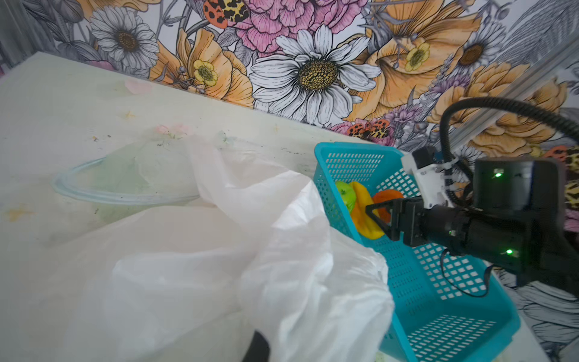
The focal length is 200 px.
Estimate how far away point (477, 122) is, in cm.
67.1
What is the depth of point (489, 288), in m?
0.352
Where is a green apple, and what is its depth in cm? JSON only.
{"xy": [346, 191], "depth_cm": 40.2}
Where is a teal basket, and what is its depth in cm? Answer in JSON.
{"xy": [447, 326], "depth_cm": 34.3}
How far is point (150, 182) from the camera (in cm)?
35.3
